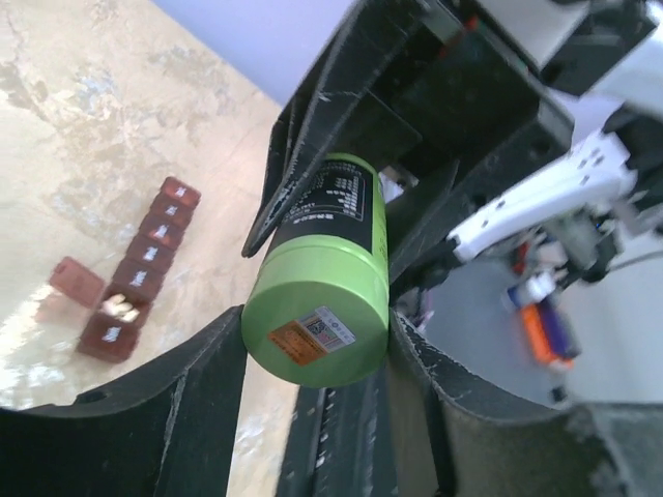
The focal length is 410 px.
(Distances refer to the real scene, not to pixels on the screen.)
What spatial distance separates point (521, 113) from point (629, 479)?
154 millimetres

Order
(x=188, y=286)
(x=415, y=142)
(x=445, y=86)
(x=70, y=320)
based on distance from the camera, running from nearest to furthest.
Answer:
1. (x=445, y=86)
2. (x=415, y=142)
3. (x=70, y=320)
4. (x=188, y=286)

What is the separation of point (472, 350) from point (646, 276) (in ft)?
4.527

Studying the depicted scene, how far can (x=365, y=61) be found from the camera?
14.9 centimetres

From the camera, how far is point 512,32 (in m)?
0.152

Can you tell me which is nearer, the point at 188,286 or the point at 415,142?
the point at 415,142

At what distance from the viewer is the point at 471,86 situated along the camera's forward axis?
160mm

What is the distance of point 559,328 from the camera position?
785mm

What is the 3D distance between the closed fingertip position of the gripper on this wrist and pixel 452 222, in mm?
76

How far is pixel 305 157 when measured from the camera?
6.36 inches

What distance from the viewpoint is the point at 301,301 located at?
4.86 inches

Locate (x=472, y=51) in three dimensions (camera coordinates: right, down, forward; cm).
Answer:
(5.0, -7.5, 15.0)

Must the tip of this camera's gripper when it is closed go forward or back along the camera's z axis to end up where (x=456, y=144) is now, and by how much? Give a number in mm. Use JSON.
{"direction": "forward", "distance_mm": 37}

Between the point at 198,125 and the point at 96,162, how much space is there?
0.152m

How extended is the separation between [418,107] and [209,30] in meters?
0.600

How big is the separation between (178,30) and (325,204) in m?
0.582

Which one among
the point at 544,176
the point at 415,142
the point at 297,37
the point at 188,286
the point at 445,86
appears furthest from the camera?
the point at 297,37

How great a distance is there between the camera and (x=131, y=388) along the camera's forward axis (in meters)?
0.077

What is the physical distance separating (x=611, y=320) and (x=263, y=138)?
1.697 metres

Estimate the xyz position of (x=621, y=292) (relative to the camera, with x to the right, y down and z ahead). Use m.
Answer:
(1.179, 0.170, 1.664)

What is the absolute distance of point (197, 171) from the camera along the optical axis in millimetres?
483

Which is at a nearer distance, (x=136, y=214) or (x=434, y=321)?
(x=136, y=214)

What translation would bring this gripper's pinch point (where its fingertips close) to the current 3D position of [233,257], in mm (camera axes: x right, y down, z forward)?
(-110, -18, 308)

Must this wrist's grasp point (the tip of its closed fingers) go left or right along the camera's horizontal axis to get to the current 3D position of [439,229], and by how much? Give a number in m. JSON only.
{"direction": "right", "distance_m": 0.053}

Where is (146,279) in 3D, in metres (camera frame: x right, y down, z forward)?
(-0.168, 0.024, 0.353)

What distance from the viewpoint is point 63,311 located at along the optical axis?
320 mm

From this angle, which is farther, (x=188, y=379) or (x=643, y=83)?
(x=643, y=83)
